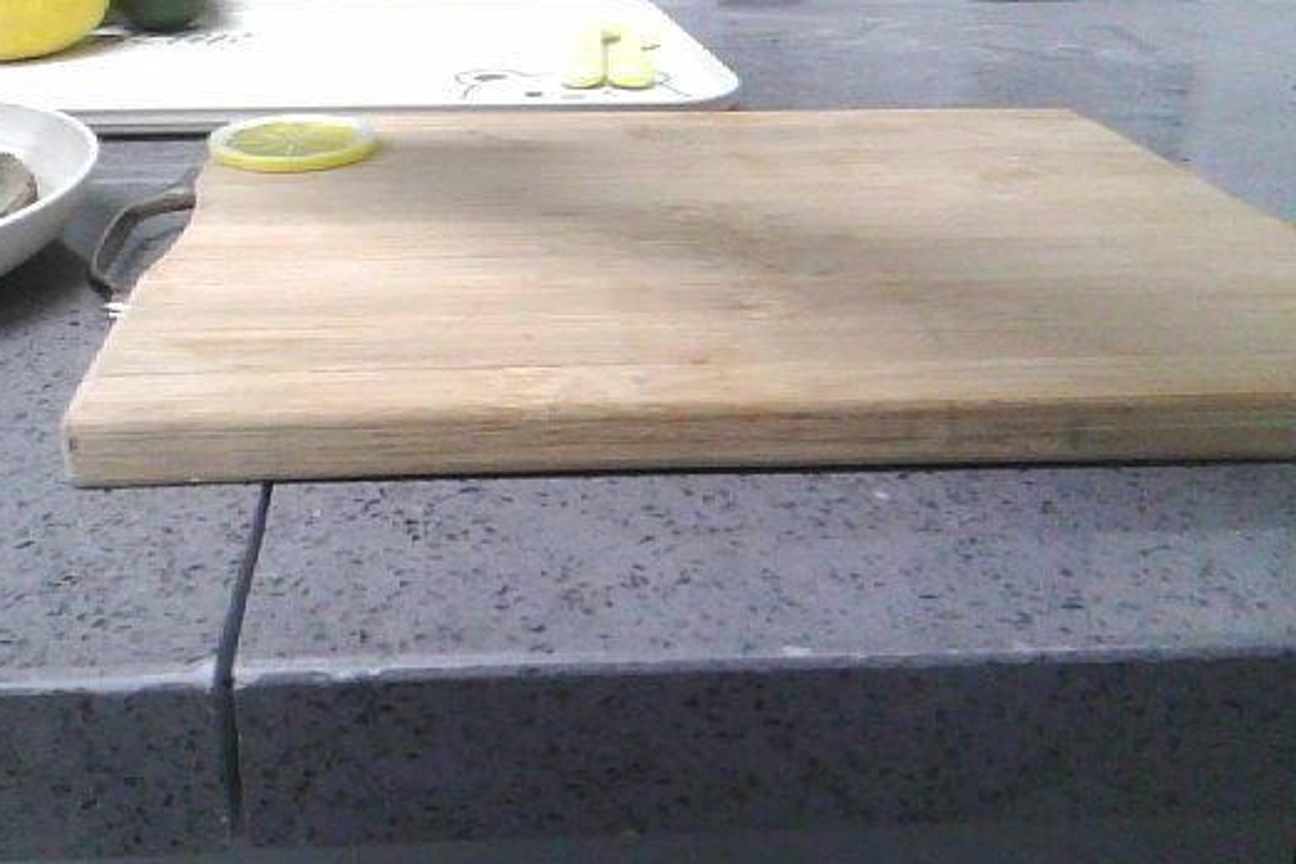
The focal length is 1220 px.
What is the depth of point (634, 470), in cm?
25.9
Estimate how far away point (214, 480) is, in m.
0.255
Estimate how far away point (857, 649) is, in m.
0.211
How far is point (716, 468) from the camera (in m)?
0.260
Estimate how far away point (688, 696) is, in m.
0.211
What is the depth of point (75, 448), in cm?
25.1
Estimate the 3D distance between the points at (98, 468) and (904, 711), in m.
0.164
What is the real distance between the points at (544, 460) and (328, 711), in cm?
7.3
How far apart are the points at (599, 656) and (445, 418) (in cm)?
6.6
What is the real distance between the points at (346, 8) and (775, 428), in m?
0.540
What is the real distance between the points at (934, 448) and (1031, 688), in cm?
6.1
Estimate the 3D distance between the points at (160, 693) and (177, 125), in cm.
32.7
